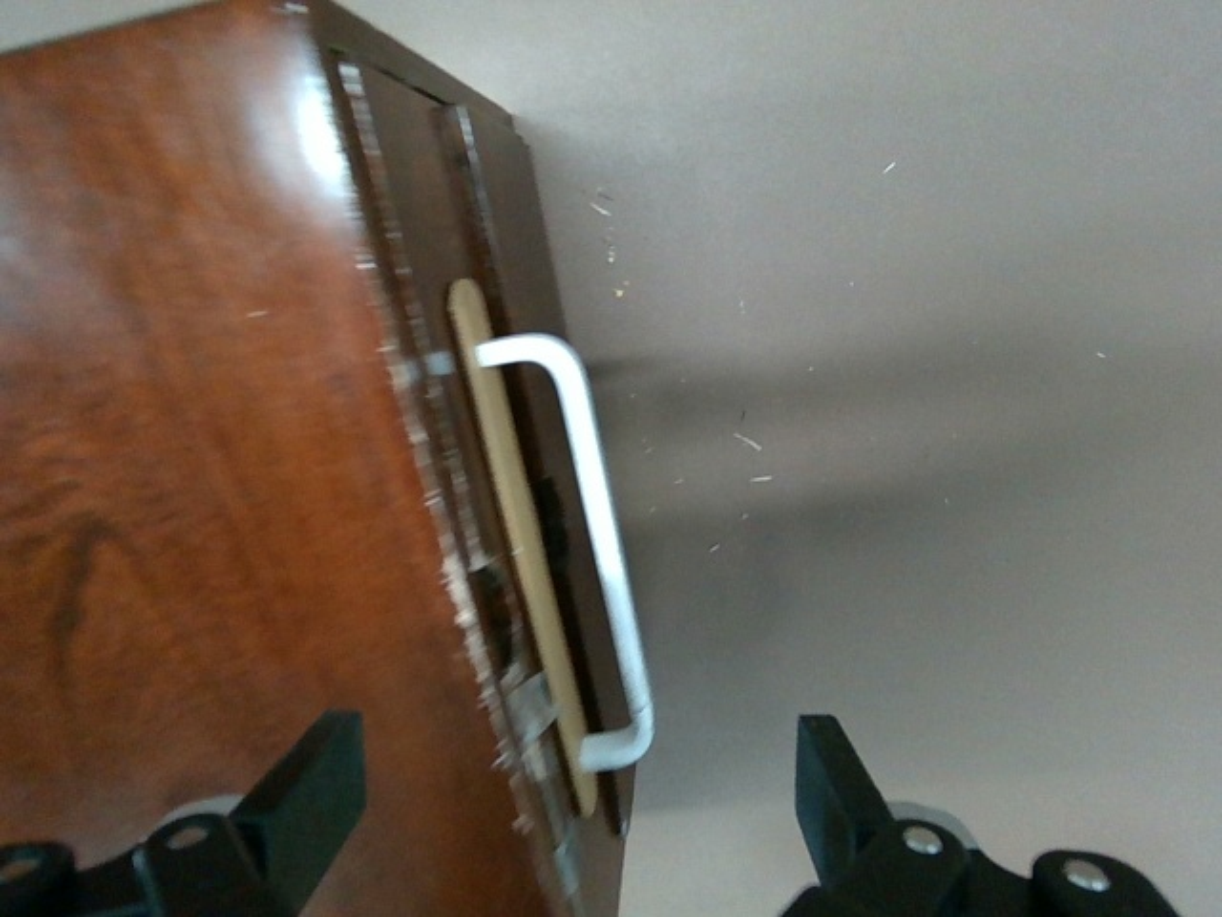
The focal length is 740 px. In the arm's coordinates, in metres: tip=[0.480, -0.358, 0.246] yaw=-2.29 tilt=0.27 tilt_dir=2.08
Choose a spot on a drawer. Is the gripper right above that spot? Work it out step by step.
Drawer: at (501, 574)
Going straight down, the gripper lands at: (611, 559)
Offset right in the image: about -0.032 m
Offset up in the image: about 0.006 m (as if seen from straight overhead; perspective puts the point's pixel below the landing spot)
Image right, in the arm's axes = (cos(yaw), sin(yaw)) = (cos(-2.29), sin(-2.29)) = (-0.659, -0.752)
Image up, in the arm's axes = (-sin(yaw), cos(yaw)) = (0.752, -0.659)
Move = offset right * image right + offset up * image up = -0.032 * (-0.659, -0.752) + 0.006 * (0.752, -0.659) = (0.026, 0.020) m
New position = tip + move = (0.480, -0.358) + (0.026, 0.020) = (0.506, -0.338) m
Length of the move = sqrt(0.026^2 + 0.020^2) = 0.033 m
Lined up (within 0.02 m)? 0.033 >= 0.02, so no
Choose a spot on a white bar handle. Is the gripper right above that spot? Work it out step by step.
White bar handle: at (610, 547)
Going straight down, the gripper lands at: (611, 559)
Offset right in the image: about -0.001 m
Offset up in the image: about 0.004 m
Image right, in the arm's axes = (cos(yaw), sin(yaw)) = (cos(-2.29), sin(-2.29)) = (-0.659, -0.752)
Image up, in the arm's axes = (-sin(yaw), cos(yaw)) = (0.752, -0.659)
Move = offset right * image right + offset up * image up = -0.001 * (-0.659, -0.752) + 0.004 * (0.752, -0.659) = (0.004, -0.002) m
New position = tip + move = (0.480, -0.358) + (0.004, -0.002) = (0.484, -0.360) m
Length of the move = sqrt(0.004^2 + (-0.002)^2) = 0.004 m
Lined up (within 0.02 m)? 0.004 < 0.02, so yes
